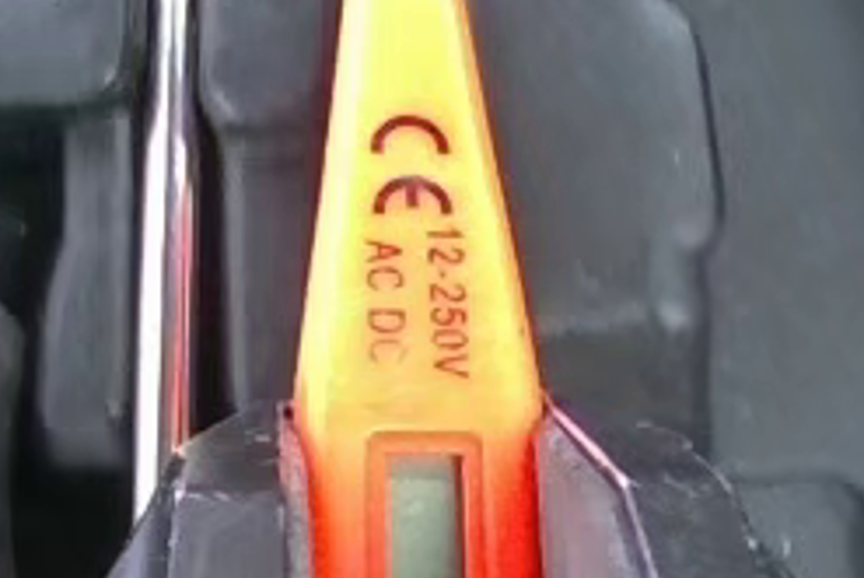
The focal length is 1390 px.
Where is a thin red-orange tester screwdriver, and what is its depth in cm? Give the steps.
Location: (386, 229)
Edges: (292, 419), (544, 406)
Apparent size = √((544 - 292)² + (419 - 406)²) = 252 px
Physical size ≈ 1.7 cm
Depth = focal length · physical size / apparent size = 1390 · 1.7 / 252 = 9.4 cm
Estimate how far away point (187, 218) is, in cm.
12.3
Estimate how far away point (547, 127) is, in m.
0.118
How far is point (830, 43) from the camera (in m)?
0.139
